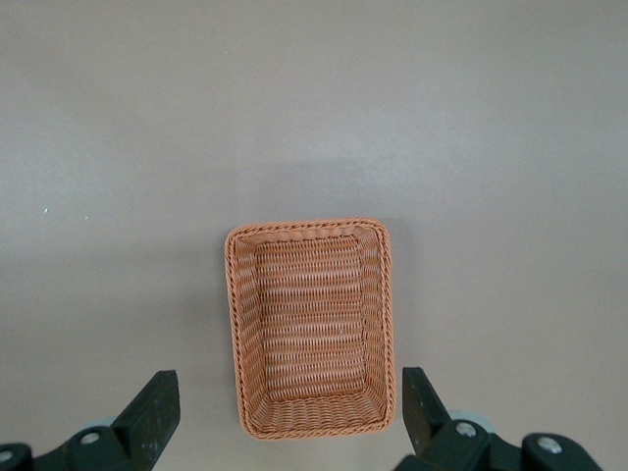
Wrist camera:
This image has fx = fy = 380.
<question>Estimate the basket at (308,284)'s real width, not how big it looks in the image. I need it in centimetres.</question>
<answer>23.9</answer>
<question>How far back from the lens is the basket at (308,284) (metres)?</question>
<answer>0.624</answer>
